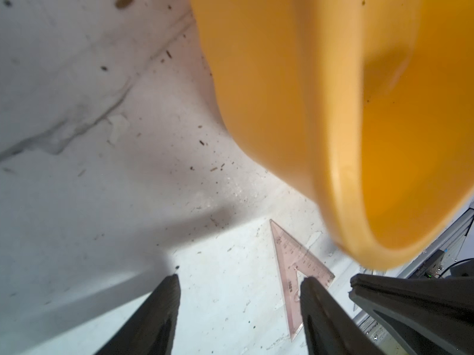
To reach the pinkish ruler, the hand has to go right.
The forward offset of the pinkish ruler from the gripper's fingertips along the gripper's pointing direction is 47 mm.
